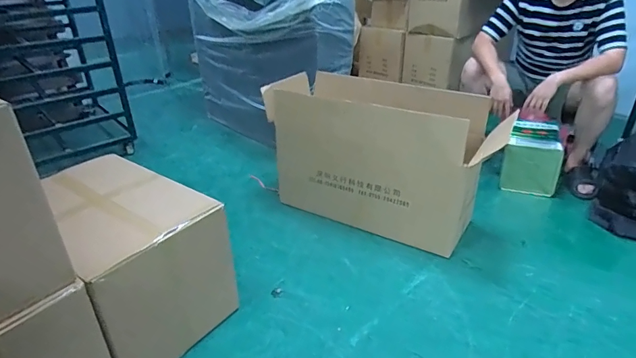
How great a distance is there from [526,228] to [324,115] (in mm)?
930

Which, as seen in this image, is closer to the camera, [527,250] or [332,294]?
[332,294]

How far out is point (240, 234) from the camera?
5.439 ft

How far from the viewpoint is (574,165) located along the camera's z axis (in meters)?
1.915

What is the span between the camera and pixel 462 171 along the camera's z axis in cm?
140.0

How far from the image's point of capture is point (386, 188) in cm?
156.1

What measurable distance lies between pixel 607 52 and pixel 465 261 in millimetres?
1091

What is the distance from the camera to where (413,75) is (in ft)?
8.992

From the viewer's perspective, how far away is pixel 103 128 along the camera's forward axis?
214.0 cm

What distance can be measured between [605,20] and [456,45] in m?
0.782

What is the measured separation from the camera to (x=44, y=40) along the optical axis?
224.4 centimetres

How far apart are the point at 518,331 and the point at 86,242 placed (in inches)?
51.40

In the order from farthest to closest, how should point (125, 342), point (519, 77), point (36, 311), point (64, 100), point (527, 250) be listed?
1. point (64, 100)
2. point (519, 77)
3. point (527, 250)
4. point (125, 342)
5. point (36, 311)

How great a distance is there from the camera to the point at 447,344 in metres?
1.217

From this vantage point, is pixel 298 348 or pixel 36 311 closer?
pixel 36 311

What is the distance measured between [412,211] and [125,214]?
0.965m

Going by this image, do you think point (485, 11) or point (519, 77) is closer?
point (519, 77)

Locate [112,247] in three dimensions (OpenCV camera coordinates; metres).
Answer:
(-0.645, 0.215, 1.322)

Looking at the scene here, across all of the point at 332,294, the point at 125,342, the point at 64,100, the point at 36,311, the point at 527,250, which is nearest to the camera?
the point at 36,311

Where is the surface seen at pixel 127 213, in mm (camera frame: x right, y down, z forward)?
(-589, 106, 1306)

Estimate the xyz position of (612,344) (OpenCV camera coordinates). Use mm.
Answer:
(833, 470, 1193)

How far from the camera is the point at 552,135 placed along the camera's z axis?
1.988 metres

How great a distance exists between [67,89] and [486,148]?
7.486 ft
